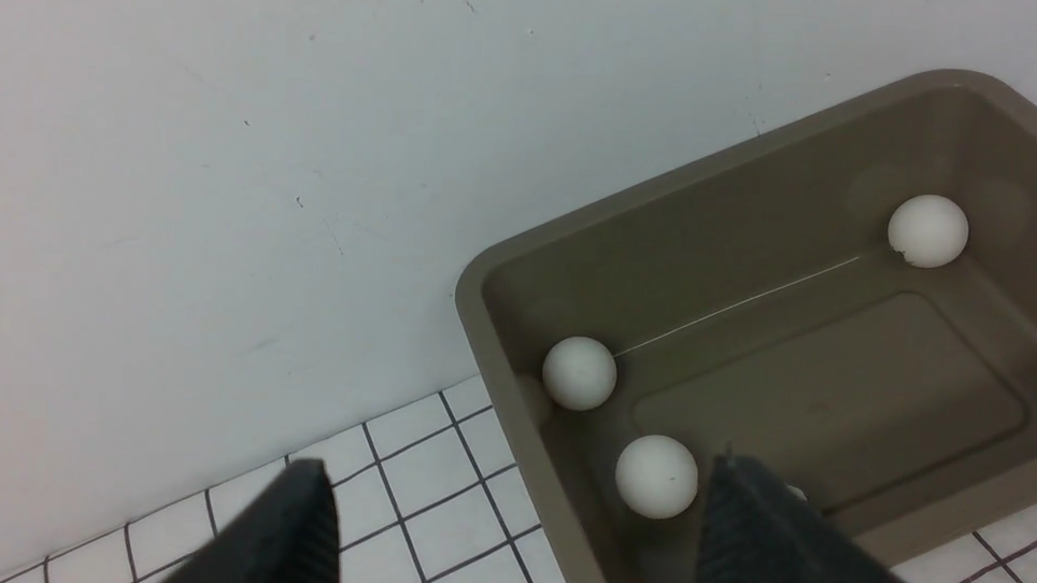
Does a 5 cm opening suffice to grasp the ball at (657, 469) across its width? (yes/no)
yes
